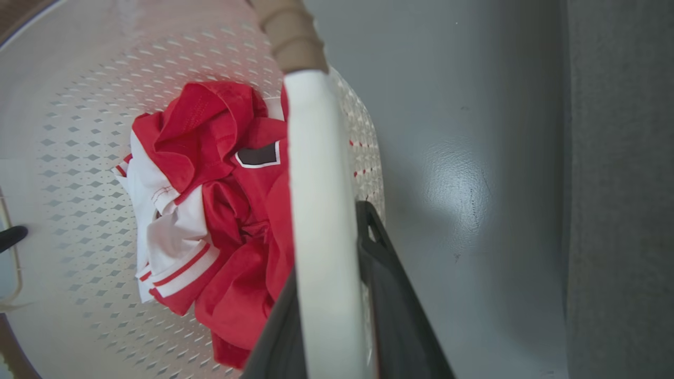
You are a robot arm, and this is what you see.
Q: What distance is the point at (121,345) from the camera at?
A: Looking through the camera, the point at (121,345) is about 210 millimeters away.
Q: What is the depth value of the point at (359,85)?
A: From the viewpoint of this photo, the point at (359,85) is 214 millimeters away.
Q: So how far away from us is the point at (268,131) in this picture?
A: The distance from the camera to the point at (268,131) is 193 millimeters.
Q: Tell me the distance between the camera and the point at (190,177).
A: The range from the camera to the point at (190,177) is 194 millimeters.
Q: Judge whether the point at (150,191) lies more than 100 millimeters away from the camera. Write 1 for yes and 0 for no.
A: 1
